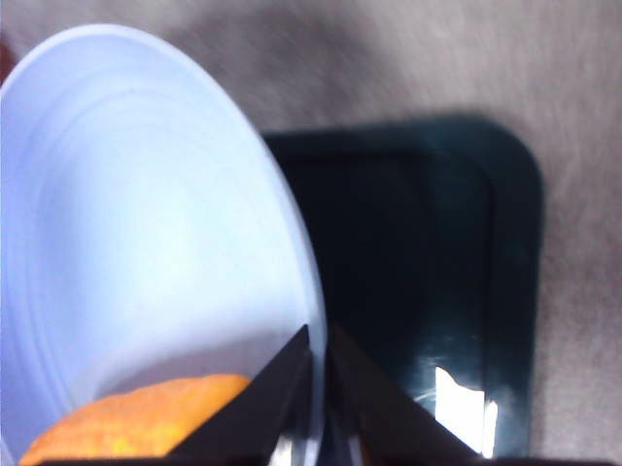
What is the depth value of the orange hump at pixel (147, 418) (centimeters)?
11.5
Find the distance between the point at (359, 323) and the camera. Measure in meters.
0.156
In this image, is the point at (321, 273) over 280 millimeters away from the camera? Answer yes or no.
no
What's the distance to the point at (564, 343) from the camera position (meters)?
0.125
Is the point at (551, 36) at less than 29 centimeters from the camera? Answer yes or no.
yes
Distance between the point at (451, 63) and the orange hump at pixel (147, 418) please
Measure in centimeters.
13.8
